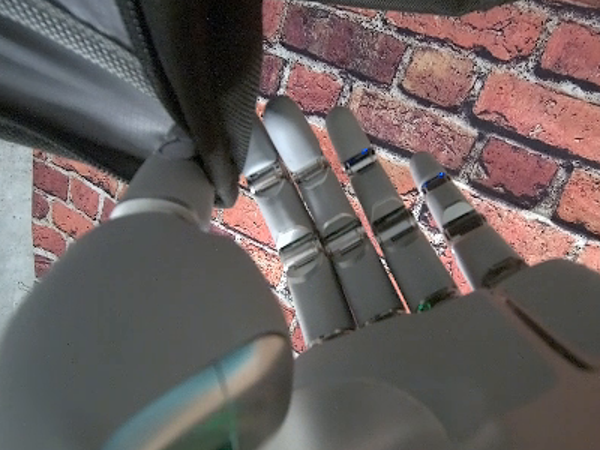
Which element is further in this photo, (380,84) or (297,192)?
(380,84)

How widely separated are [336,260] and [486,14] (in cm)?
42.6

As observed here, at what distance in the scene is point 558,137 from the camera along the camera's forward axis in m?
0.364

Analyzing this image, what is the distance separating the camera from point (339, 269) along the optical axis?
0.389 feet

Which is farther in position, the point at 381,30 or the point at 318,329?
the point at 381,30

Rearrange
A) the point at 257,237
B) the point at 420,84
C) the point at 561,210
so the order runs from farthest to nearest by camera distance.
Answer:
the point at 257,237 → the point at 420,84 → the point at 561,210

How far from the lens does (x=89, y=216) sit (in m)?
0.770

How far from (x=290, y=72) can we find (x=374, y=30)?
0.429ft

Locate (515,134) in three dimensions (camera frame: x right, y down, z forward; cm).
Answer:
(26.6, -10.3, 38.3)

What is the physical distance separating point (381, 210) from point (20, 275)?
1.189 m

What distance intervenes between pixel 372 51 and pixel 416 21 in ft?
0.209

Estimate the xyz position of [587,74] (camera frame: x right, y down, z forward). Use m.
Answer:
(0.331, -0.160, 0.349)

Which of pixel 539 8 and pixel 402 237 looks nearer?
pixel 402 237

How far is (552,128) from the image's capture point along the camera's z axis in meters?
0.366

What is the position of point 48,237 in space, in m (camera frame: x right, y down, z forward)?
(-0.570, 0.029, 0.852)

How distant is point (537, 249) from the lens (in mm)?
378

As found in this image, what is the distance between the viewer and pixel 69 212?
0.802 meters

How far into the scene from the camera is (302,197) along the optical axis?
0.136 m

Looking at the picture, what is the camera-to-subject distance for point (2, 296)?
0.995m

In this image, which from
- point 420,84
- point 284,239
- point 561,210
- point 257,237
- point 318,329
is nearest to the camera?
point 318,329

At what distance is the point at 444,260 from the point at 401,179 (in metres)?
0.117

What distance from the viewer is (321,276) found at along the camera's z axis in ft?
0.388
